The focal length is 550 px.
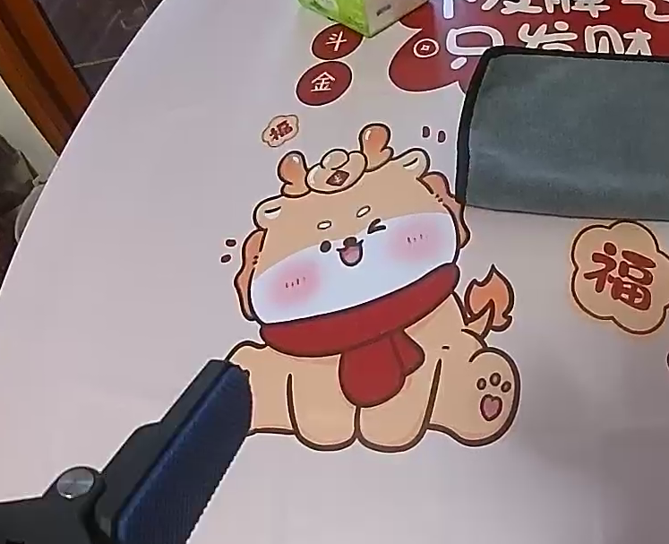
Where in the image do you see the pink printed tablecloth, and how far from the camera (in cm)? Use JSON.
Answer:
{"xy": [149, 186], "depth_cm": 51.2}

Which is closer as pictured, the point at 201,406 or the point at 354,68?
the point at 201,406

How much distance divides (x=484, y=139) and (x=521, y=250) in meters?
0.100

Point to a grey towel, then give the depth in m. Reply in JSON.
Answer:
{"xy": [628, 137], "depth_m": 0.391}

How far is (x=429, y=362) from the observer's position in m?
0.357

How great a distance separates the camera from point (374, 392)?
0.357 meters

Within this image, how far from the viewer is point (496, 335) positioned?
35.3 centimetres

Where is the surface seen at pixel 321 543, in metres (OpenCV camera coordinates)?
(-0.017, 0.169, 0.318)

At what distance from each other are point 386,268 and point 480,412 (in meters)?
0.126

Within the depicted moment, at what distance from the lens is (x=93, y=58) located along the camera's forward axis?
1.208 meters

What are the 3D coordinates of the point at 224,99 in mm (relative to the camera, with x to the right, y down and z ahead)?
(-120, -173, 548)

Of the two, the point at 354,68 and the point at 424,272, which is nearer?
the point at 424,272

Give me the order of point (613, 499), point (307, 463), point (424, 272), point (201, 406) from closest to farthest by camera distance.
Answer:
point (201, 406) < point (613, 499) < point (307, 463) < point (424, 272)

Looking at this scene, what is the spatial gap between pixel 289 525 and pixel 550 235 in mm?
272

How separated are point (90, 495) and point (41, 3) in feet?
4.478

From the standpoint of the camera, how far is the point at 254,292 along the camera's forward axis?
420 millimetres

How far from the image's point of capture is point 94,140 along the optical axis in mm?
579

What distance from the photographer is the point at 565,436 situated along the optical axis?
0.308m

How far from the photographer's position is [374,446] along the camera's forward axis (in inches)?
13.38
